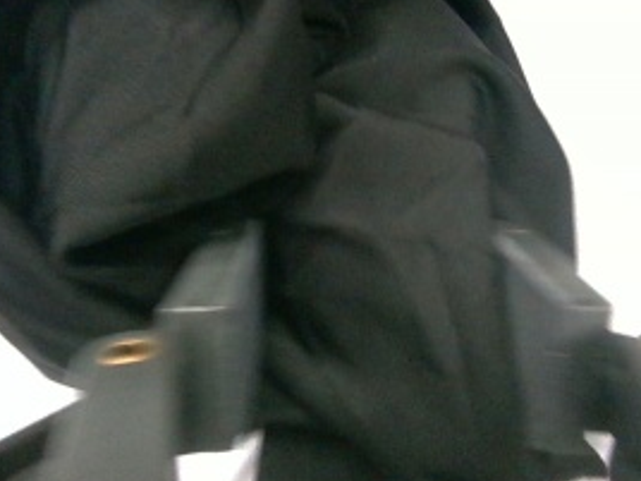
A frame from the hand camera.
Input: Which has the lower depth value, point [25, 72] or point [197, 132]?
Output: point [197, 132]
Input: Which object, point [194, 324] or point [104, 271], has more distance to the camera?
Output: point [104, 271]
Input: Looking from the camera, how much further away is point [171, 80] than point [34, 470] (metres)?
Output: 0.043
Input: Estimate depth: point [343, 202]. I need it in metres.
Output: 0.116
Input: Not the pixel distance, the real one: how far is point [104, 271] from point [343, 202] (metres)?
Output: 0.053
